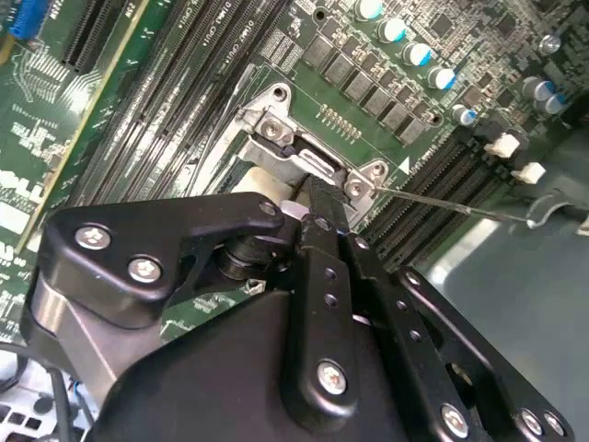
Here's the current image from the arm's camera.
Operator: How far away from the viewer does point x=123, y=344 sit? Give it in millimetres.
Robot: About 66 millimetres
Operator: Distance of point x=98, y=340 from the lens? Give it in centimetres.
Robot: About 6.5 centimetres
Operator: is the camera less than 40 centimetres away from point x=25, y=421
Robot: Yes
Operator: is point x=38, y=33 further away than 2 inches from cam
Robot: Yes
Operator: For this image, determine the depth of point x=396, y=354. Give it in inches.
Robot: About 3.2 inches
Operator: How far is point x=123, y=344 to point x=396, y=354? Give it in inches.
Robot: About 2.2 inches
